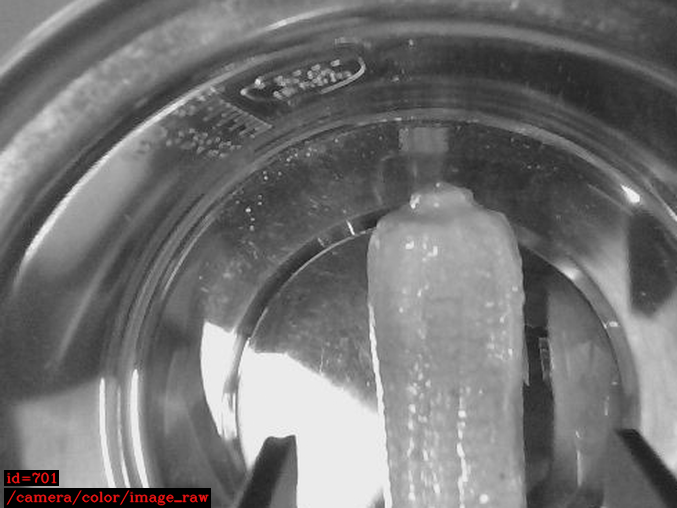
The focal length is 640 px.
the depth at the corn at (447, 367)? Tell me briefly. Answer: Its depth is about 184 millimeters.
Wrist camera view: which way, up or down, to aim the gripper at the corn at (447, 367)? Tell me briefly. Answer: Shift up, then it points at the corn at (447, 367).
